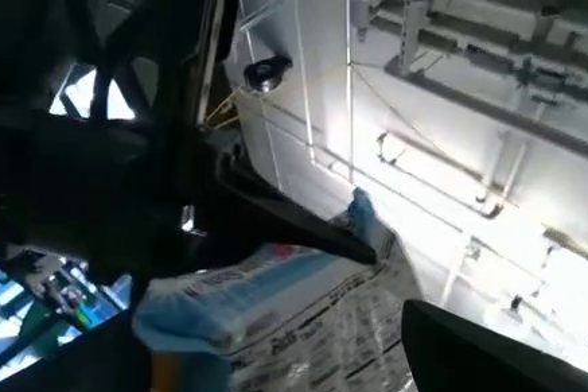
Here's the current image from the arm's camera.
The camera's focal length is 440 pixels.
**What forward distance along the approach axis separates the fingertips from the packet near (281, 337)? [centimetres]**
1.4

